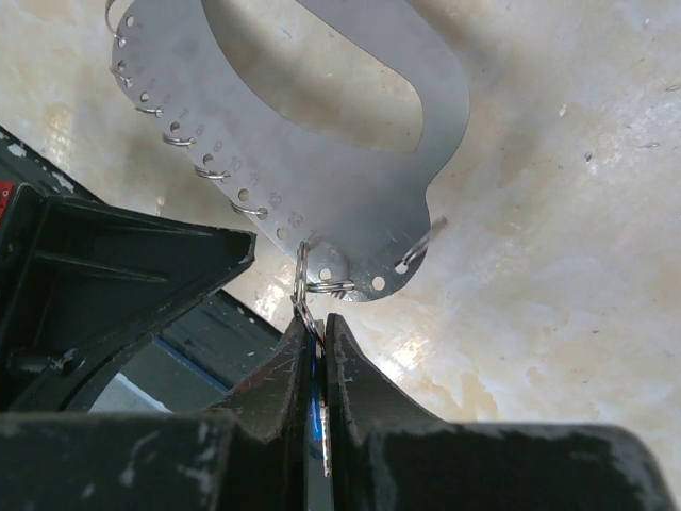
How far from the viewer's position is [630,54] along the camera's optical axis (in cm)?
13.9

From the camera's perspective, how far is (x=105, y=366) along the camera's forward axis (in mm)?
179

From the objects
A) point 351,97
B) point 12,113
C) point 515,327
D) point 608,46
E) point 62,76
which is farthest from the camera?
point 12,113

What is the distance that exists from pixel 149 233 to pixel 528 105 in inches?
5.93

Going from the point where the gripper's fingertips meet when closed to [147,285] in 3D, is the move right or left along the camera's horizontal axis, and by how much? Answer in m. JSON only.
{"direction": "left", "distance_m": 0.070}

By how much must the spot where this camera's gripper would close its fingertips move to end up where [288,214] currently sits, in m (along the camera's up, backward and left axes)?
(0.036, -0.011, 0.012)

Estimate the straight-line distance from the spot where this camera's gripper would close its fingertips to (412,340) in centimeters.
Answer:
8.2

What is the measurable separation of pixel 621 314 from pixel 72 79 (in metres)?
0.262

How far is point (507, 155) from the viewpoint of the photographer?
165 mm

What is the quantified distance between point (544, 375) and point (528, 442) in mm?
190

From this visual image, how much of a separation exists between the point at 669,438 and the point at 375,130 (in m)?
0.180

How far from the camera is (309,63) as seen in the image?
0.174 meters

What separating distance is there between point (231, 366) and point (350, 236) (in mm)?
155

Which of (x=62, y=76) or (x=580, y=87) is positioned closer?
(x=580, y=87)

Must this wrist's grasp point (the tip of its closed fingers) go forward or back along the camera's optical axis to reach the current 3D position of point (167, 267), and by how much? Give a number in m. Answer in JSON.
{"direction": "forward", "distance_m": 0.033}

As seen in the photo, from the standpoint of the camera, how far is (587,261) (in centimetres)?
17.2

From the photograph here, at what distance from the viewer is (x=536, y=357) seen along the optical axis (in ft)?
0.654

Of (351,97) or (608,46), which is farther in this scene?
(351,97)

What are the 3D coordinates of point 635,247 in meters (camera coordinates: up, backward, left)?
(0.003, -0.164, -0.105)

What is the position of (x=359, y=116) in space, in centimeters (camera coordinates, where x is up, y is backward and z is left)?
(5.3, -17.7, -0.7)

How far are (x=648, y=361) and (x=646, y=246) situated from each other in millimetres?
51

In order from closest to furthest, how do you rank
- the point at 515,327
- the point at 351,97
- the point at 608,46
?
the point at 608,46
the point at 351,97
the point at 515,327

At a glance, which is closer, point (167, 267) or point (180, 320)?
point (167, 267)

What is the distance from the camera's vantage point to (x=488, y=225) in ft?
0.589

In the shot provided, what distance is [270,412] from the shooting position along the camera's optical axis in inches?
2.87

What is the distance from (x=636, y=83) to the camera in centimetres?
14.2

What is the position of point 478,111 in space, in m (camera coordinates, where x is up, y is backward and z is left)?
(0.050, -0.161, -0.048)
